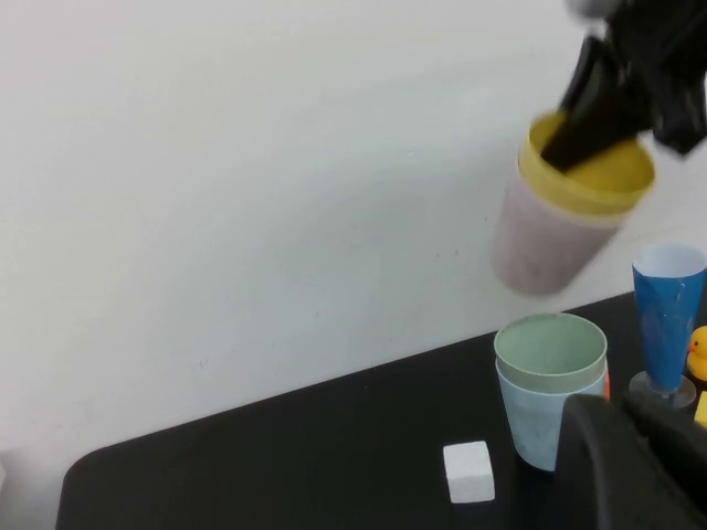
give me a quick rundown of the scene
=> A black table stands against a white wall, with cups, a small white block and a few colorful items toward the right side. At the upper right, a dark gripper holds a pair of nested cups, yellow and pale pink, above the table. Another dark gripper part shows at the lower right.
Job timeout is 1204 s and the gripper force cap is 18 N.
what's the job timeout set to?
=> 1204 s
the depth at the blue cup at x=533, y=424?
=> 19.7 inches
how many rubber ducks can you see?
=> There is one, partly cut off at the right edge.
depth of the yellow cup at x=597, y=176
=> 14.8 inches
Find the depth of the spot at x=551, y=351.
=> 21.2 inches
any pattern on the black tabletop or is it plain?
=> The tabletop looks plain black with no pattern.
